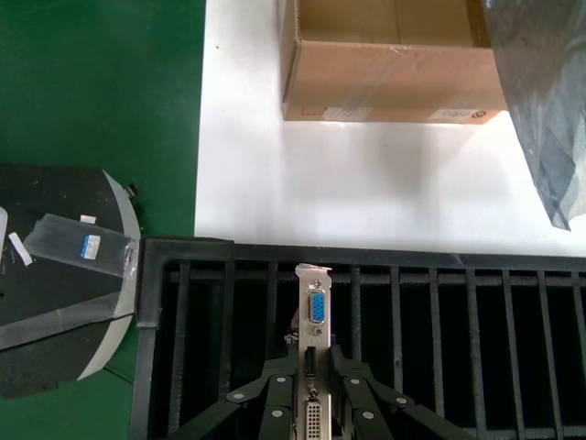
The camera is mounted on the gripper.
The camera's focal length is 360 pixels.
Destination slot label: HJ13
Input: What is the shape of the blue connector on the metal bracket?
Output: The blue connector is roughly trapezoidal, in the form of a letter D.
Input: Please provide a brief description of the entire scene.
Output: A black gripper holds a computer expansion card with a metal bracket above a black slotted rack. Behind the rack, a cardboard box and some translucent plastic material are visible on or above a white surface. To the left, a dark object with a curved grey edge, bearing pieces of clear plastic, stands out against a green floor.
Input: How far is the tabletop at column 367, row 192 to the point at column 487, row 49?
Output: It's about 21.1 cm.
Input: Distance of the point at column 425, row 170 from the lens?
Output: Its depth is about 50.8 cm.
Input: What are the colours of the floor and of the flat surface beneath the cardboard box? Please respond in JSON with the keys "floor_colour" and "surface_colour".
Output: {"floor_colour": "green", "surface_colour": "white"}
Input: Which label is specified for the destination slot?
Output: The specified destination slot label is HJ13.
